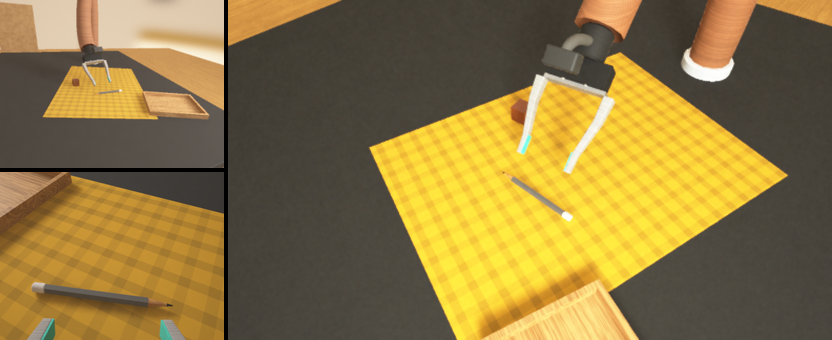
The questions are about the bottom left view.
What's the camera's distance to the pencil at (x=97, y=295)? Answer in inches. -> 6.3 inches
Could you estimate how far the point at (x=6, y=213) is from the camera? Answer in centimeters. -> 22.0 centimeters
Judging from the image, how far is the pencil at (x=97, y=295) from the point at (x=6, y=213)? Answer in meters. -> 0.151 meters
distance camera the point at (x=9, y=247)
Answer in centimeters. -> 21.1 centimeters
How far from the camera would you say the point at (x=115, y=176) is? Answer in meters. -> 0.306 meters
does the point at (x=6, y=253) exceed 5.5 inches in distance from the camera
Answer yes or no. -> yes
